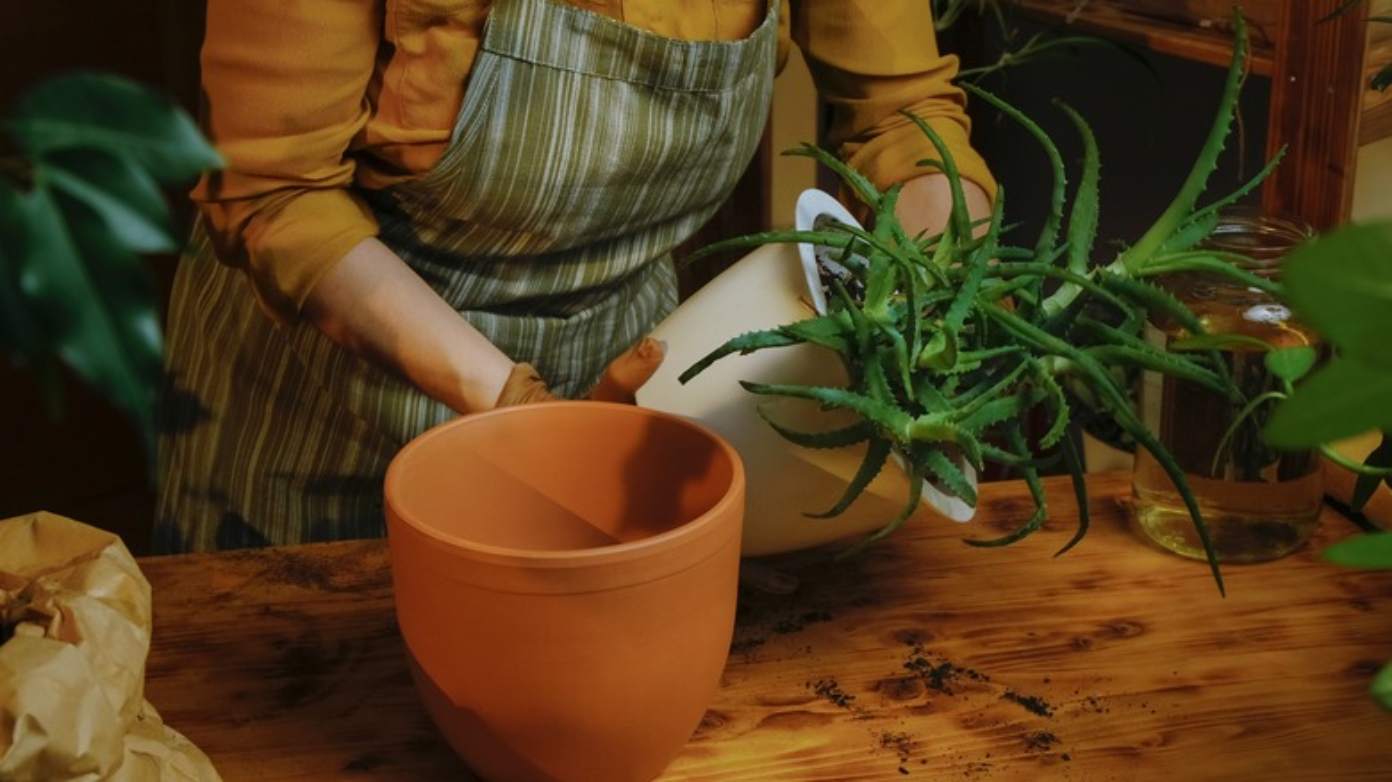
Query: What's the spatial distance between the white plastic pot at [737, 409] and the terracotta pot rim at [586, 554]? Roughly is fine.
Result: 0.2 m
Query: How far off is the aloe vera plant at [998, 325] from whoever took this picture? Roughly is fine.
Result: 1.4 m
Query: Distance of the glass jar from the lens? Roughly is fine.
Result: 1.7 m
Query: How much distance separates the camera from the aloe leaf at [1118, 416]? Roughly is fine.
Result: 1.4 m
